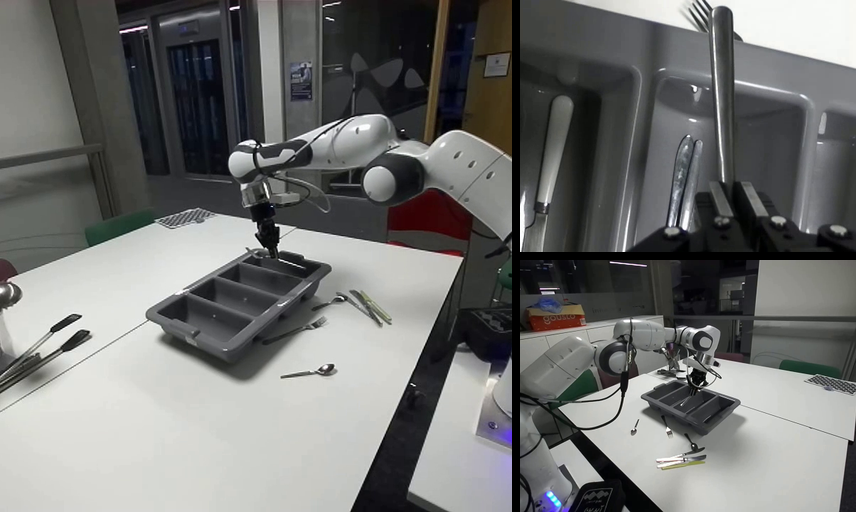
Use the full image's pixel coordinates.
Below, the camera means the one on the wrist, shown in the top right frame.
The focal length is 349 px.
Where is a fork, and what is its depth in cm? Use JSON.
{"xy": [722, 86], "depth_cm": 17.3}
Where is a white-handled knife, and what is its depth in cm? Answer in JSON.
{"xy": [555, 136], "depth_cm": 30.4}
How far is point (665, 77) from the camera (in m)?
0.233
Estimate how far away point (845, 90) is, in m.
0.256
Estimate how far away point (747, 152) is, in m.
0.313
